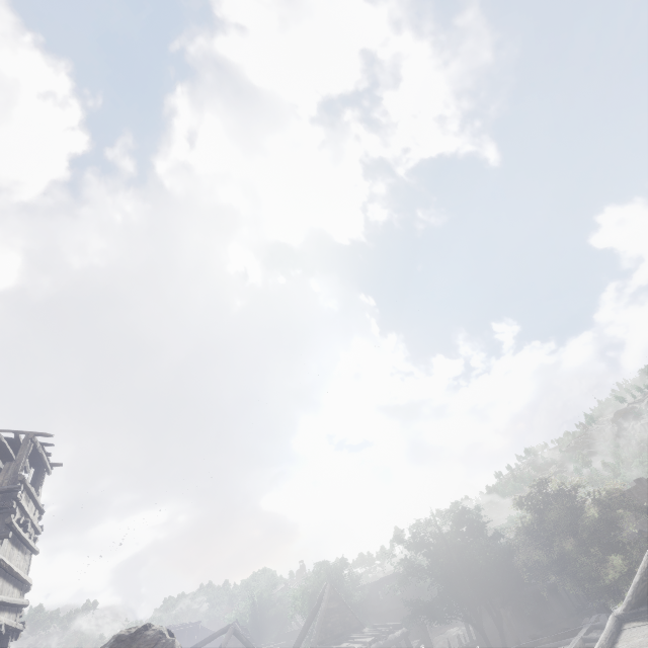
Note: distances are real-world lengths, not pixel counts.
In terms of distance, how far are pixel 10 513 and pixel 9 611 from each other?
10.6ft

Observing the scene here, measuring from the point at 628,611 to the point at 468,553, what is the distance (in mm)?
24596

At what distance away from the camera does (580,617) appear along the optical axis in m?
27.7

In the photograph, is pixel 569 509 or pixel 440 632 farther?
pixel 440 632

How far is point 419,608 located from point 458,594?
11.5 feet

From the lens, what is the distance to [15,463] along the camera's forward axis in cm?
1185

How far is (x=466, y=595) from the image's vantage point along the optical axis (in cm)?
2767

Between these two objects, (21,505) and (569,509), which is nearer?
(21,505)

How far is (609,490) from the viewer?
73.8 ft

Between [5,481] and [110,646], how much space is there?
11.3m

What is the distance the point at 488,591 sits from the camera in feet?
90.1

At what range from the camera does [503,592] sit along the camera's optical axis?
27172 mm

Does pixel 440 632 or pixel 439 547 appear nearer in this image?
pixel 439 547

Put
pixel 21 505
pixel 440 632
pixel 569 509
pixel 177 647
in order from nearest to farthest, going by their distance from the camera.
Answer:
1. pixel 177 647
2. pixel 21 505
3. pixel 569 509
4. pixel 440 632

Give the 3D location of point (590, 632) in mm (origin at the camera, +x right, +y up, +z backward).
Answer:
(14089, -16281, -17109)

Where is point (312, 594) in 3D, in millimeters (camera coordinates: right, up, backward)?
(-1262, -29362, -35125)

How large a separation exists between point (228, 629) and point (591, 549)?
27854mm

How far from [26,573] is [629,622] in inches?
776

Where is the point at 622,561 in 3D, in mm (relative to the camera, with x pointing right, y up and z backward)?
(19111, -15217, -20766)

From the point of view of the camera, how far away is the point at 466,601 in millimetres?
27438

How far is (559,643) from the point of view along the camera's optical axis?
16.7 metres

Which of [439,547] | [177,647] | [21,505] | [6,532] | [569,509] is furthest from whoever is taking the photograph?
[439,547]

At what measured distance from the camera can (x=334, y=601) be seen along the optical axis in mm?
24047
